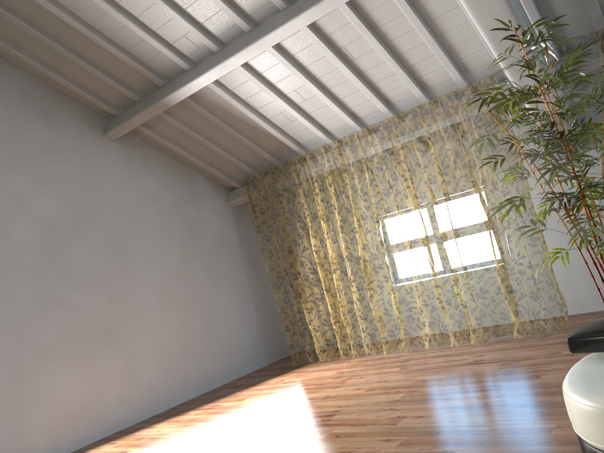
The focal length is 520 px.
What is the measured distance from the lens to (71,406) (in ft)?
16.7

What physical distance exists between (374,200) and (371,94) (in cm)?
947

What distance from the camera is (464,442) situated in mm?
2883

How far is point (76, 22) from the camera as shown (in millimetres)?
4877

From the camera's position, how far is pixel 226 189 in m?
7.62

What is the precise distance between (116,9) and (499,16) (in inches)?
129

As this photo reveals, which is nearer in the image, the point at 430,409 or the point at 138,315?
the point at 430,409

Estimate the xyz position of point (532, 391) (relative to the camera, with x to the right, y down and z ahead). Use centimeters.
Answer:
(152, 109, 345)

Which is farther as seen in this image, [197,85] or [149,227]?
[149,227]

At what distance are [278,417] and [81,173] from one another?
344 centimetres

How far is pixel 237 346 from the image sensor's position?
7008 millimetres

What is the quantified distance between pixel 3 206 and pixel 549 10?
5.35m

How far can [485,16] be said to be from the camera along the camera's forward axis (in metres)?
3.97

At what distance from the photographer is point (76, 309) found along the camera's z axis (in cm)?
538

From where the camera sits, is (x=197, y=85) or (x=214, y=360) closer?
(x=197, y=85)

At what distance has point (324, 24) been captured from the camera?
191 inches

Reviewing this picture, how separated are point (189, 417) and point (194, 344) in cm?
130

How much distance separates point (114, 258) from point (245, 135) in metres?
2.12

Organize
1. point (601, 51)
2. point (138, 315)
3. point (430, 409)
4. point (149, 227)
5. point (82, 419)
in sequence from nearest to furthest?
point (430, 409) → point (82, 419) → point (138, 315) → point (149, 227) → point (601, 51)

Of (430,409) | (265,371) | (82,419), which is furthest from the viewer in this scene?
(265,371)

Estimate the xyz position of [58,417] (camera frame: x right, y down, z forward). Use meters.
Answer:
(-2.31, 1.82, 4.97)

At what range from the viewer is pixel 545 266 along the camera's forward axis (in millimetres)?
11625

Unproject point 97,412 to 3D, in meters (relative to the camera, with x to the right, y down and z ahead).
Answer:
(-2.07, 1.88, 5.27)
